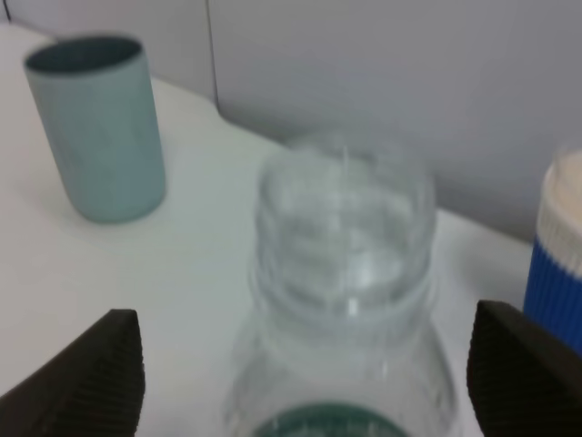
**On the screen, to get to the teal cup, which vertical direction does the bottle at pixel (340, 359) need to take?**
Up

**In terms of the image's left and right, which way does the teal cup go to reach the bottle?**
Right

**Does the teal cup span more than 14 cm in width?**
Nope

